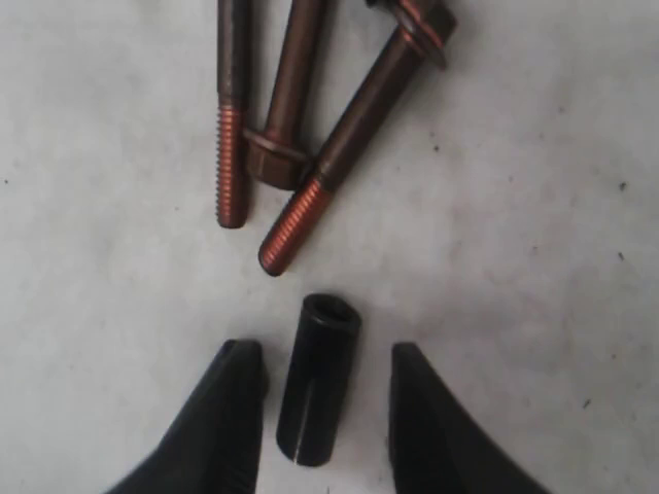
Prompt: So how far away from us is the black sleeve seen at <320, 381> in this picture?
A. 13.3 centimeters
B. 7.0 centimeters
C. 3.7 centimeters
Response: A. 13.3 centimeters

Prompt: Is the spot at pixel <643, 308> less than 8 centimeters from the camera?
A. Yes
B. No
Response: B. No

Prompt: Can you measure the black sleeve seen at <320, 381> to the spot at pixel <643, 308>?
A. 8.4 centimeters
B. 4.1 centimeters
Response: A. 8.4 centimeters

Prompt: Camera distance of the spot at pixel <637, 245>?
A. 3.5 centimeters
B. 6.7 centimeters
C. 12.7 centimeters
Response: C. 12.7 centimeters

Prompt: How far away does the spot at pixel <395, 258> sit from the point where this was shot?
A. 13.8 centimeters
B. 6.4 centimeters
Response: A. 13.8 centimeters

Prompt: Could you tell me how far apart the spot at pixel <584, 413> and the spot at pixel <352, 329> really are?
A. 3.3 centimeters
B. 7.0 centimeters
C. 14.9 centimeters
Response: B. 7.0 centimeters

